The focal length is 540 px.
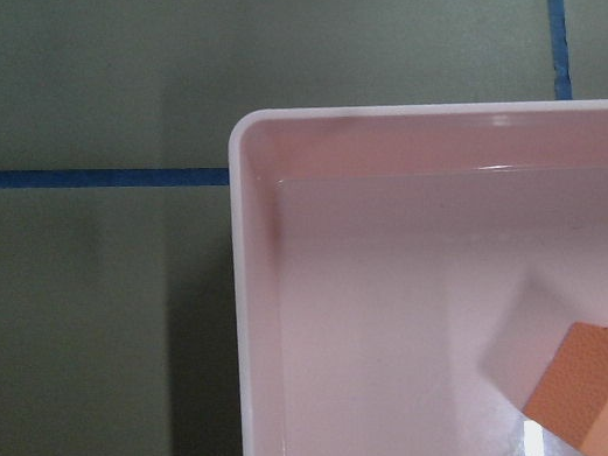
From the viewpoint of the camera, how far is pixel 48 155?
0.314m

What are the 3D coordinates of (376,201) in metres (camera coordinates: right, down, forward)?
(0.042, -0.015, 0.311)

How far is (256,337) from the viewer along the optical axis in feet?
0.740

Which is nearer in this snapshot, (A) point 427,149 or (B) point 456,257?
(A) point 427,149

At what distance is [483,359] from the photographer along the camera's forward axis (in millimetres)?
304

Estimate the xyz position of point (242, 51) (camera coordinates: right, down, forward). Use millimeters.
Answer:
(-36, -103, 318)

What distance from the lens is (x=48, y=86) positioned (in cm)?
31.7

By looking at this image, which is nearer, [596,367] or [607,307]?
[596,367]

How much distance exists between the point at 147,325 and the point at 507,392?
0.672 feet

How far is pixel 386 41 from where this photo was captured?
1.046 ft

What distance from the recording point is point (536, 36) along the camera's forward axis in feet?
1.047

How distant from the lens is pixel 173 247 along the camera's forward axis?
1.017ft

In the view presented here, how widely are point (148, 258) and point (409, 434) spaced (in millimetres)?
175

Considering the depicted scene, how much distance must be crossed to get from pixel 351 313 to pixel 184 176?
0.402 ft

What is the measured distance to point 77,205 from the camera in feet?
1.023

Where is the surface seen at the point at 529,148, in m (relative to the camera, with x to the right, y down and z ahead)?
(0.115, -0.041, 0.272)

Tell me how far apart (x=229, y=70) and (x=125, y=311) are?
14.9cm

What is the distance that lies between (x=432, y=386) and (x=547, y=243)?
0.106m

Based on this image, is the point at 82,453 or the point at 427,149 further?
the point at 82,453

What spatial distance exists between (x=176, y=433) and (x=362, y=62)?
235 millimetres

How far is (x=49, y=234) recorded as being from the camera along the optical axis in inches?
12.23
